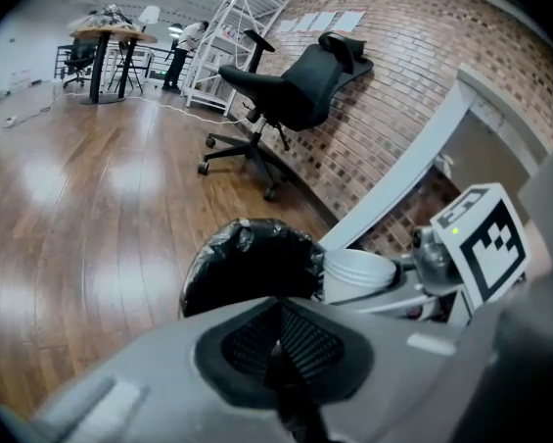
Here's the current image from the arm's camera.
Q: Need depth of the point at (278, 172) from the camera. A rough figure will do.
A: That's 45 in.
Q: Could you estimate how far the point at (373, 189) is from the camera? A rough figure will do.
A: About 11 in.
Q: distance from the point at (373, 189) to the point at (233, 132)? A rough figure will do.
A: approx 60 in
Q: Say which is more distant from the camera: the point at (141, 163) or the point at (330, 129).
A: The point at (330, 129) is the more distant one.
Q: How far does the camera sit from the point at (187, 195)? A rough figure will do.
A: Roughly 21 in.
